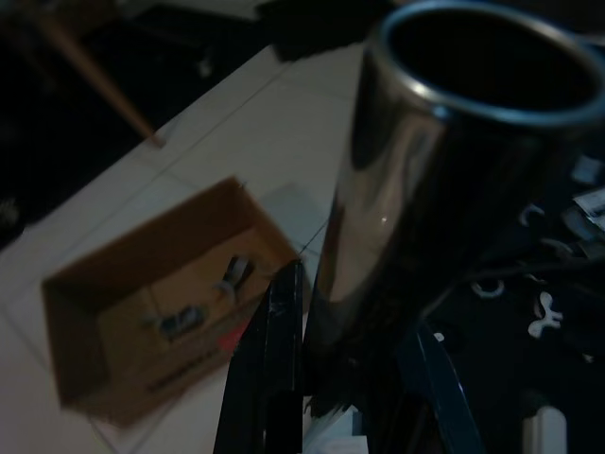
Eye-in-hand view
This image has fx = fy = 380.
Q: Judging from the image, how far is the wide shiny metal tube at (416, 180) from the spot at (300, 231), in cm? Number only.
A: 77.5
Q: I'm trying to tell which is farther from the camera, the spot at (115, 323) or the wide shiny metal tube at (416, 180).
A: spot at (115, 323)
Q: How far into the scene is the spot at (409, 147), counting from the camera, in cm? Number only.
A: 5.1
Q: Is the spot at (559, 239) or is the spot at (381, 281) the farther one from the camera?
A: spot at (559, 239)
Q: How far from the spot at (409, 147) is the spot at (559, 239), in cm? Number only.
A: 80.7
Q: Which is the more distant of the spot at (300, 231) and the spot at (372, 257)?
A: spot at (300, 231)
